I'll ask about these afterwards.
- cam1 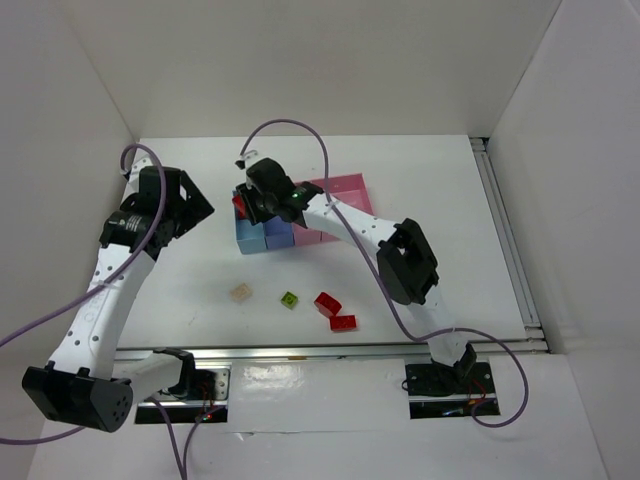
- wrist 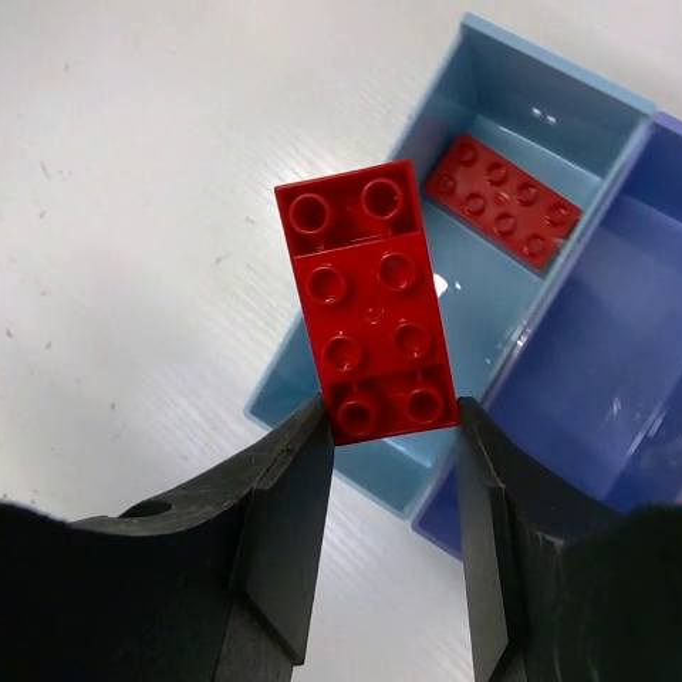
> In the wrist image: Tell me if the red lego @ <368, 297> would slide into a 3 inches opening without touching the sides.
yes
